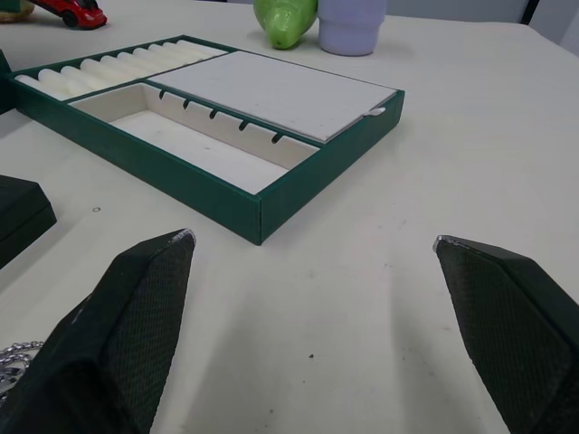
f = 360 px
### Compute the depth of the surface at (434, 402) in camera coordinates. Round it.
10cm

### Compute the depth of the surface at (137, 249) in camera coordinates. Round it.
8cm

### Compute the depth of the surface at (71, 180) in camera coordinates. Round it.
18cm

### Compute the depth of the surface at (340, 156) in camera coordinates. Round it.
19cm

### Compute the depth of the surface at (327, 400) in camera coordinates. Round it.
10cm

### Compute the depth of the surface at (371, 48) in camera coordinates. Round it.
38cm

